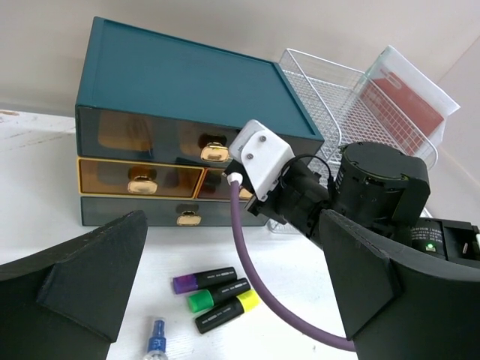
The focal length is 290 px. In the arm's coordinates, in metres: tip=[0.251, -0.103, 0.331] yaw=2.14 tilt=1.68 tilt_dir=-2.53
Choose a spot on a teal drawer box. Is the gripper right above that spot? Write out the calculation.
Teal drawer box: at (99, 210)
Where the gripper would land: below the image
Offset right in the image ≈ -0.123 m
Offset up in the image ≈ 0.189 m
Image right, in the arm's axes = (cos(yaw), sin(yaw)) = (cos(2.14), sin(2.14)) = (-0.539, 0.842)
Image up, in the arm's axes = (-sin(yaw), cos(yaw)) = (-0.842, -0.539)
Move = offset right × image right + offset up × image up = -0.123 × (-0.539, 0.842) + 0.189 × (-0.842, -0.539) = (-0.093, -0.205) m
Goal = tip + move = (0.251, -0.103) + (-0.093, -0.205) = (0.158, -0.308) m
Length of the move = √((-0.093)² + (-0.205)²) = 0.225 m
Lined up (within 0.02 m)? 0.225 ≥ 0.02, so no
